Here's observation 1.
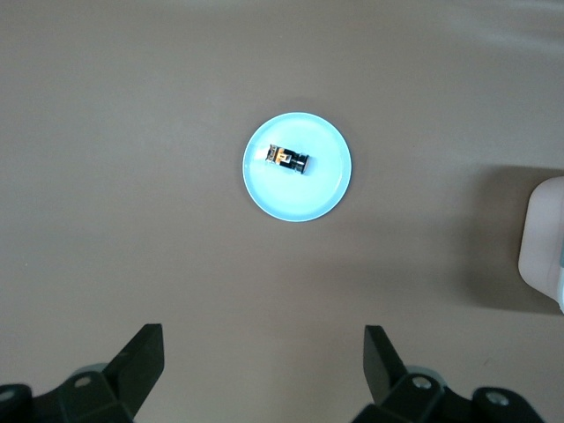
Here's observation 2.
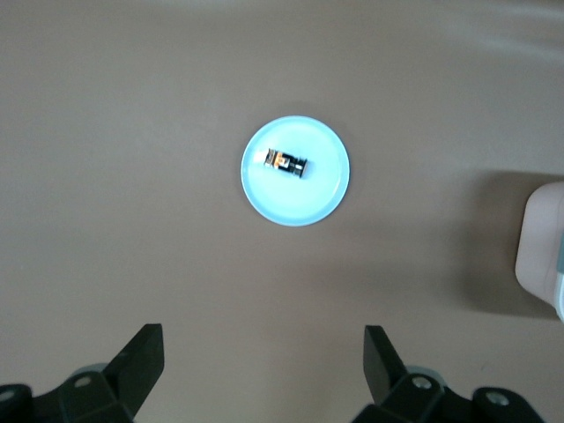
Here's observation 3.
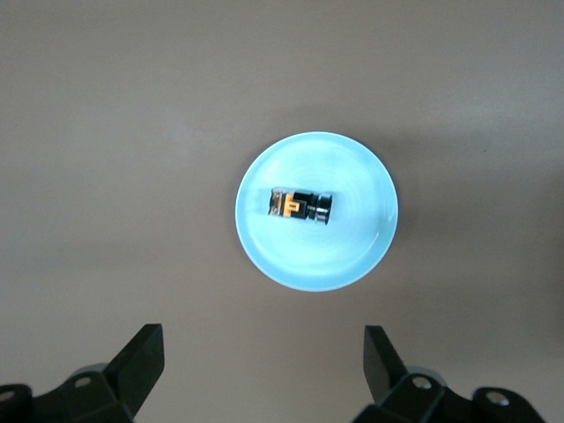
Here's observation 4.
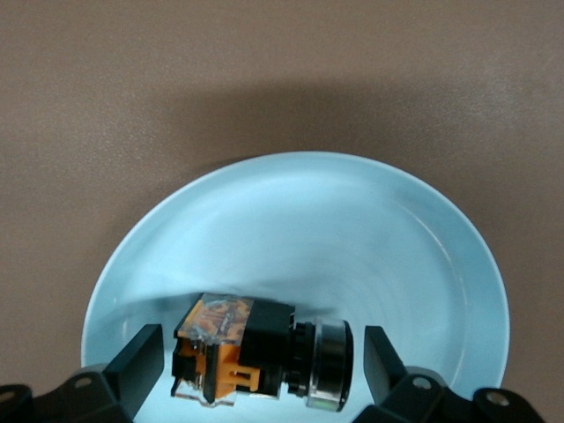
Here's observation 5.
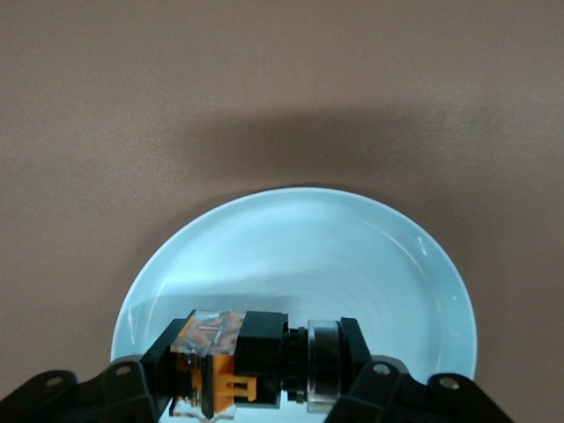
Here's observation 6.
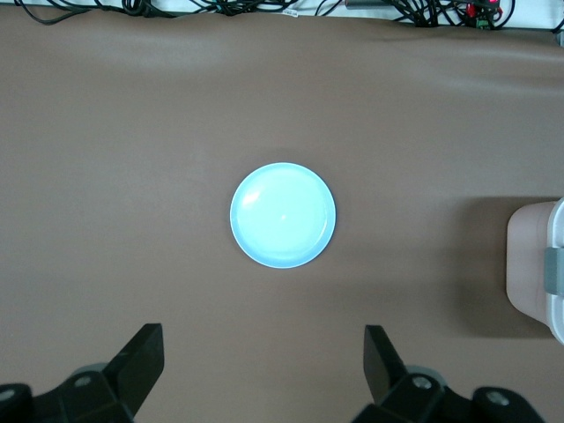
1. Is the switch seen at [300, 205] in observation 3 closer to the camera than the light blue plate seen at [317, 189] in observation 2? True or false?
True.
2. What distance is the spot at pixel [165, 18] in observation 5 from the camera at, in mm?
157 mm.
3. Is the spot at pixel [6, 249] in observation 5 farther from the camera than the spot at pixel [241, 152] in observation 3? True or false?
False.
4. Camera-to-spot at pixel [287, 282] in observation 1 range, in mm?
624 mm.
